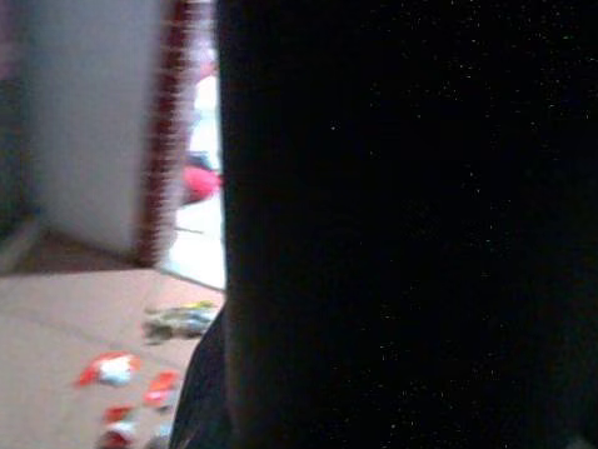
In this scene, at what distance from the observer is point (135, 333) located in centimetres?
111.3

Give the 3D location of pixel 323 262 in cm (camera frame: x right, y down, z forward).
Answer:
(0.3, 0.4, 6.1)

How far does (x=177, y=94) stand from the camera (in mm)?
1060

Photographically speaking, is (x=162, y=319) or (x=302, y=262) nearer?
(x=302, y=262)

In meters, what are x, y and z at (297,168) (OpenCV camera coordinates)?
(0.000, -0.006, 0.057)

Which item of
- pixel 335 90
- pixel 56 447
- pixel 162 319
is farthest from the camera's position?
pixel 162 319

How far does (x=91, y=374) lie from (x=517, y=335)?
1076 millimetres

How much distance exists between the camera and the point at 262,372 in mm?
72

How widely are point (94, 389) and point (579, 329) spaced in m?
1.05

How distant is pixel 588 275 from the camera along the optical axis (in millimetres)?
59

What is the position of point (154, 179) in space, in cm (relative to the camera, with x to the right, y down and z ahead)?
(-33.5, -10.6, 117.3)

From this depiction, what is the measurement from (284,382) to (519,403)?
3.0 cm

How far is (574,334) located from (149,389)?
41.15 inches

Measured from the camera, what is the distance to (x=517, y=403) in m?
0.07

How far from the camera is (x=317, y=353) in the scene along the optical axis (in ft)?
0.22

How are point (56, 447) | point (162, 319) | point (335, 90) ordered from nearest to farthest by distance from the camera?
point (335, 90) → point (56, 447) → point (162, 319)

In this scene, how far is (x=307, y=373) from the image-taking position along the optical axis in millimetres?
68

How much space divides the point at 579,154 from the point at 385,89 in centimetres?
2.2

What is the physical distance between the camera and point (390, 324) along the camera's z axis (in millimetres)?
62

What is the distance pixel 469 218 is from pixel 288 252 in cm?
2.1

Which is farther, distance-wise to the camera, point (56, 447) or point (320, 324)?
point (56, 447)

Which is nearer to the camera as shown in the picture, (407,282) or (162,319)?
(407,282)

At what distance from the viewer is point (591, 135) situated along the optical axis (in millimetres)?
54
